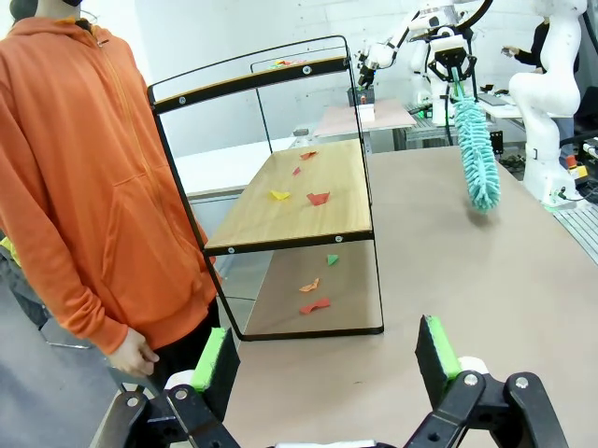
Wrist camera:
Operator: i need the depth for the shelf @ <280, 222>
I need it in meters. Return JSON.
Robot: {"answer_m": 0.41}
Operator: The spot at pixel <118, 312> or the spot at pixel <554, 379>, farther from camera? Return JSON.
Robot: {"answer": "spot at pixel <118, 312>"}
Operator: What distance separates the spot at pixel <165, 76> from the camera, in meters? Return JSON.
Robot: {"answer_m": 1.84}
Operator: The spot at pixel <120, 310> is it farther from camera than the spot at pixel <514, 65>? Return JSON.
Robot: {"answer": false}
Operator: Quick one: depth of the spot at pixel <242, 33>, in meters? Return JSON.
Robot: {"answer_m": 3.03}
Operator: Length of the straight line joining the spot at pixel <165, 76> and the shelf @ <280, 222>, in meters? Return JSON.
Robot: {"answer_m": 1.89}
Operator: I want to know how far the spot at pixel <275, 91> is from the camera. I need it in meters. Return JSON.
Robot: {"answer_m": 3.35}
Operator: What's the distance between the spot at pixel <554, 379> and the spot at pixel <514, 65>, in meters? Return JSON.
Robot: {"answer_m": 3.68}
